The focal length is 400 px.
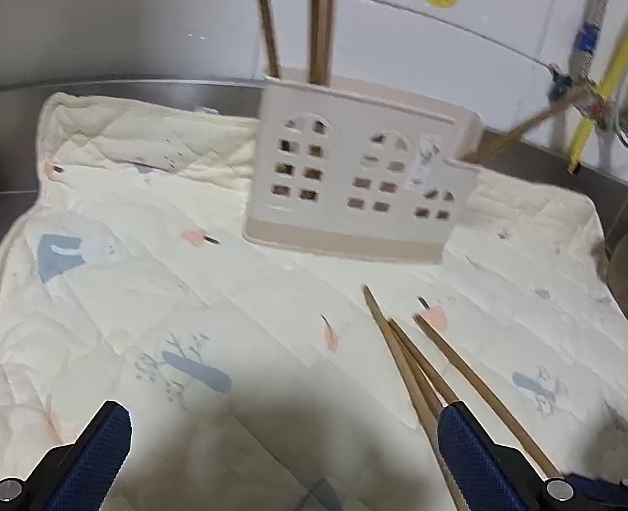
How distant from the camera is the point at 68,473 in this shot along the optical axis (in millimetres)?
64

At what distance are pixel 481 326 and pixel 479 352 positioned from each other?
3.3 centimetres

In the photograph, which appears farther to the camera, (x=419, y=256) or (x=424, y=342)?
(x=419, y=256)

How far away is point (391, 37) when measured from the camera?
14.77 inches

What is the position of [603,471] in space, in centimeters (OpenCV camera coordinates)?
(22.8, 15.6, 21.1)

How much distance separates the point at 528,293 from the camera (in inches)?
14.82

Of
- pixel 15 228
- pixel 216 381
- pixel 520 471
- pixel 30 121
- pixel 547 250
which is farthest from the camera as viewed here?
pixel 547 250

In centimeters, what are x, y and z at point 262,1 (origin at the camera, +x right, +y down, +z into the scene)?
(-2.9, -16.1, 21.2)

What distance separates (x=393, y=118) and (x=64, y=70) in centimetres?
33.0

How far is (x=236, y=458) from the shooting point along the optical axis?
0.187 metres

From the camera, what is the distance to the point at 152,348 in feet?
0.754

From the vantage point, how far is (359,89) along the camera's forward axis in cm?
32.5

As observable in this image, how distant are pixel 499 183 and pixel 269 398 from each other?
405 mm

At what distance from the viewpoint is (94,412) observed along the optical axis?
18.4cm

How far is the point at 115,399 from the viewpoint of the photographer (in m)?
0.195

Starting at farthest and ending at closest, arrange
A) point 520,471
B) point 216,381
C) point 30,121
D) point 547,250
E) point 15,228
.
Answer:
point 547,250 → point 30,121 → point 15,228 → point 216,381 → point 520,471

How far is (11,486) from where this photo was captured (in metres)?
0.055

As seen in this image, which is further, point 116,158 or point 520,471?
point 116,158

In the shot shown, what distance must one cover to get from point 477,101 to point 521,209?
15.7 centimetres

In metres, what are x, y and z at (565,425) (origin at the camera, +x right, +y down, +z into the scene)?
(0.200, 0.125, 0.244)

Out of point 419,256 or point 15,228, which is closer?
point 15,228

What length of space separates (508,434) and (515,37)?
43.1 centimetres

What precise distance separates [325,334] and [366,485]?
112 millimetres
